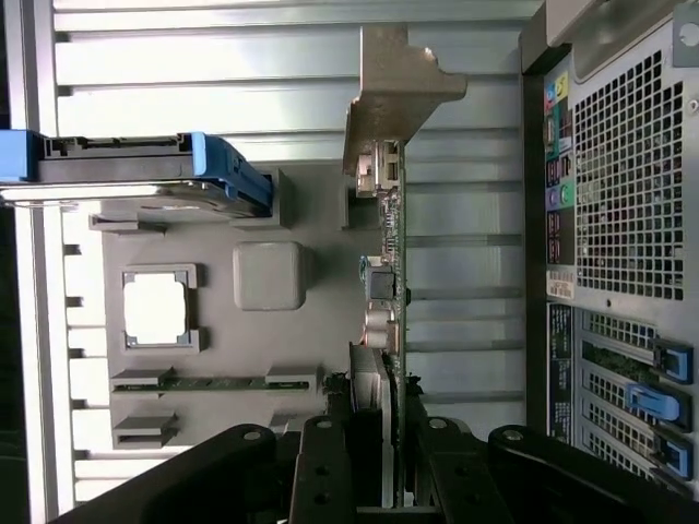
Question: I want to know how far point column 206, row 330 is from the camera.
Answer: 12.5 inches.

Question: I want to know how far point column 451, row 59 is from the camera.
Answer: 12.4 inches.

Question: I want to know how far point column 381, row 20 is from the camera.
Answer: 12.4 inches.

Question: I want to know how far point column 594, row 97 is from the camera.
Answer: 9.5 inches.

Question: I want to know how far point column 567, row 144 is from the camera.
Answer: 10.6 inches.

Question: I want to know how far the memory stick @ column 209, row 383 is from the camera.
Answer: 12.1 inches.

